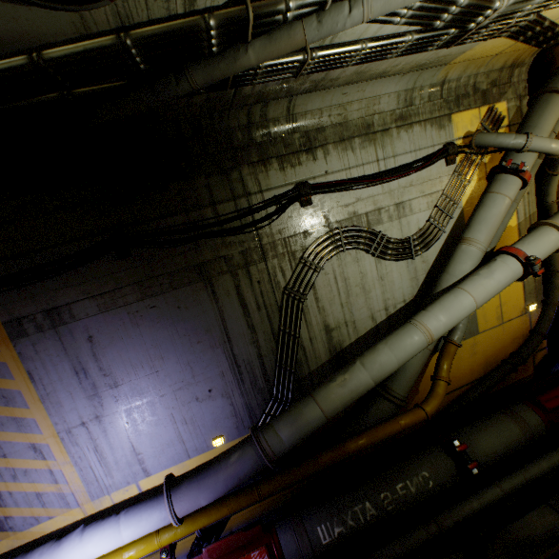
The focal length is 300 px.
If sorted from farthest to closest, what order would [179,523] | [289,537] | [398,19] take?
[289,537]
[179,523]
[398,19]

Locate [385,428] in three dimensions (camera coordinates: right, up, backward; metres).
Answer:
(1.74, -2.46, -5.07)

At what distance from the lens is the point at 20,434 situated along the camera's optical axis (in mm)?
4451

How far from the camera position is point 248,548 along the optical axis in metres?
4.72

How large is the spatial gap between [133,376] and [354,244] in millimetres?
4348

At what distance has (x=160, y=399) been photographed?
4977 millimetres

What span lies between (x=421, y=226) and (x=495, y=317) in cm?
287

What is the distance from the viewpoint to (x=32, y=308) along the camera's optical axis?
4273mm

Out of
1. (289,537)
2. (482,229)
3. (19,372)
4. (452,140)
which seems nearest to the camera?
(19,372)

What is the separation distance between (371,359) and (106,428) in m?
4.37

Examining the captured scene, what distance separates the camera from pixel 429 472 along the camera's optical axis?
532cm

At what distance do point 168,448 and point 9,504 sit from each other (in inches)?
94.5

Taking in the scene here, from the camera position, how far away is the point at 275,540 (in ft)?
15.6

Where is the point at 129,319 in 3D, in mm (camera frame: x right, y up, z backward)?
(-2335, -625, -4669)

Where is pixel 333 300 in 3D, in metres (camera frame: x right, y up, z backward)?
(0.99, -0.39, -5.63)

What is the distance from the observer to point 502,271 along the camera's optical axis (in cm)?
510

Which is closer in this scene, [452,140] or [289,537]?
[289,537]

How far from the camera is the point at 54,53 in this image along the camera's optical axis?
6.69ft

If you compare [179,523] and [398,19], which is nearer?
[398,19]

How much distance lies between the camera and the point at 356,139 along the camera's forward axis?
5.32 metres

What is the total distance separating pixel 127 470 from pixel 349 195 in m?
6.04

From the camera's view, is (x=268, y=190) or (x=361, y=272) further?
(x=361, y=272)

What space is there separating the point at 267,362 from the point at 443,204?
4467 mm
